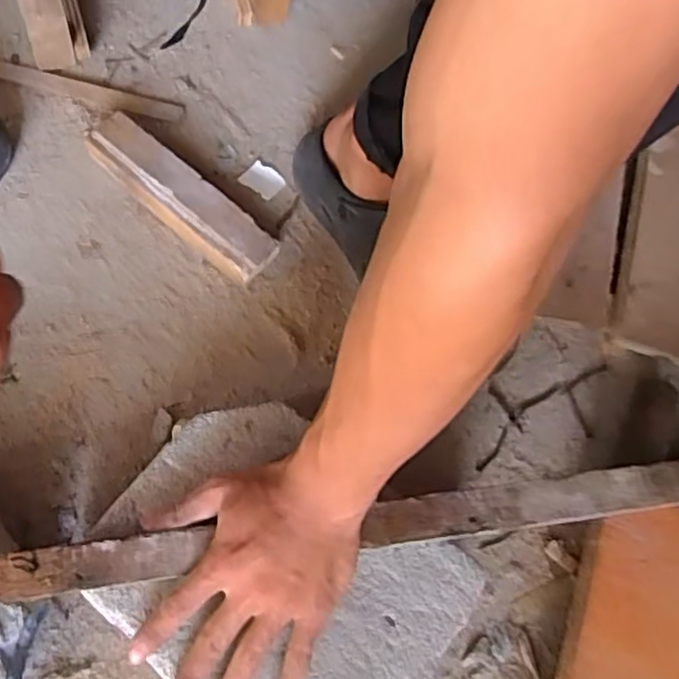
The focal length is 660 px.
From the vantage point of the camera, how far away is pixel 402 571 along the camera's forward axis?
493 millimetres

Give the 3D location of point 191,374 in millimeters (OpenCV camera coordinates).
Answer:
(-136, 29, 573)

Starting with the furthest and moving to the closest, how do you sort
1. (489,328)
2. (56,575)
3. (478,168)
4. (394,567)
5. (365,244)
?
(365,244) > (394,567) > (56,575) > (489,328) > (478,168)

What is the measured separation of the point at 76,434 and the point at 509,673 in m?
0.384

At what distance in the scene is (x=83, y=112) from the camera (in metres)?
0.632

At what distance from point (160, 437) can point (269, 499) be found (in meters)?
0.157

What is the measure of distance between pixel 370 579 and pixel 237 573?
107 mm

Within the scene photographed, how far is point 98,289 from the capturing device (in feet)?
1.902

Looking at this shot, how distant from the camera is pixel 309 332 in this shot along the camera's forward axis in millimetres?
607

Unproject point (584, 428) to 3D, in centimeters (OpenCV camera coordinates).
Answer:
(20.1, 7.4, 65.0)

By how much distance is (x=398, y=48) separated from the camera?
28.19 inches

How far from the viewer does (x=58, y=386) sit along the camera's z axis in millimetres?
540

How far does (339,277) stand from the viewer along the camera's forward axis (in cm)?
63.2

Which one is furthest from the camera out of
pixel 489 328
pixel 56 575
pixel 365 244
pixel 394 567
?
pixel 365 244

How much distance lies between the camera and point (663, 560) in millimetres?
566

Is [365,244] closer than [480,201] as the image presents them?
No

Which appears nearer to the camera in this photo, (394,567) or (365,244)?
(394,567)

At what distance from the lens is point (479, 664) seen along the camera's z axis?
1.823ft

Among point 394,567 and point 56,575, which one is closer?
point 56,575

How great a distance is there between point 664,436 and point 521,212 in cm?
45.3

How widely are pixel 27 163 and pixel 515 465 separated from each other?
1.758ft

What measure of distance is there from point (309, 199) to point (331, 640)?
0.383 meters

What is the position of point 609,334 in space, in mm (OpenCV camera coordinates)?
(229, -9, 668)
